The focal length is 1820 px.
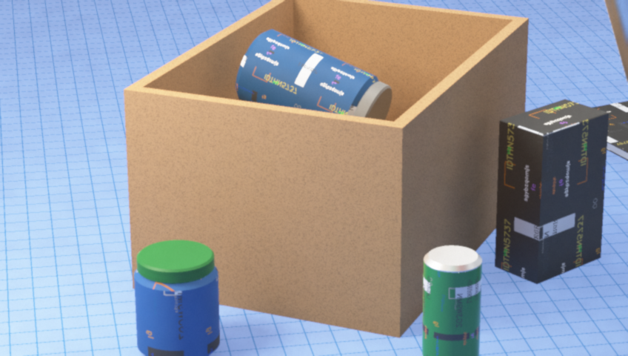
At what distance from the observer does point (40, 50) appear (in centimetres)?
269.8

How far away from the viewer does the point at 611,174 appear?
2.208 m

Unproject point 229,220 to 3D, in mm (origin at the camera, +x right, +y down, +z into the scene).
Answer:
(-85, 43, 1830)

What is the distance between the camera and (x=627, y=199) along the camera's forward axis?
83.99 inches

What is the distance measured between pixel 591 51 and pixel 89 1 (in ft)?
2.707

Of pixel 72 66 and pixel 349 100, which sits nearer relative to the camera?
pixel 349 100

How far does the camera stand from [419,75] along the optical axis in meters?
2.121

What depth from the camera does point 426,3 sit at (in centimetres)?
292.2

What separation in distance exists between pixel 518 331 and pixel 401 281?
0.433 feet

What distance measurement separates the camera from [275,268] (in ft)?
5.992

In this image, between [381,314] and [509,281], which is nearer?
[381,314]

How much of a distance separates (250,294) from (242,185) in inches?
4.62

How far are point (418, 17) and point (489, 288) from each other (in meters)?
0.364

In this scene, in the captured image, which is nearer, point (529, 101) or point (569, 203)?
point (569, 203)

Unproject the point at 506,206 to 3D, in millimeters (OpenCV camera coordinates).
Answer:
(203, 30, 1917)

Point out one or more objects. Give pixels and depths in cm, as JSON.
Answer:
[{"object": "jar", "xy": [177, 300], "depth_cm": 171.4}]

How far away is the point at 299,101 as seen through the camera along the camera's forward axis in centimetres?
193.4

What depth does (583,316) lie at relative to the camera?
1839mm
